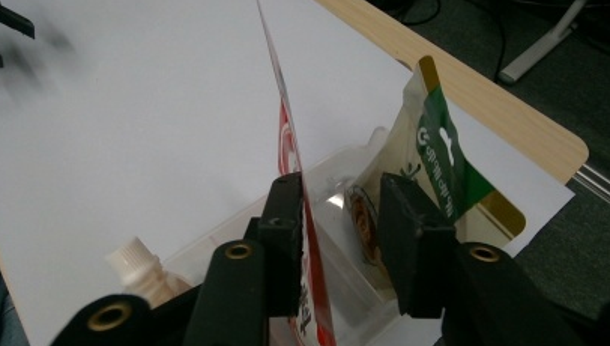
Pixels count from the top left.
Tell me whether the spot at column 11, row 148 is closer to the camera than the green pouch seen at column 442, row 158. no
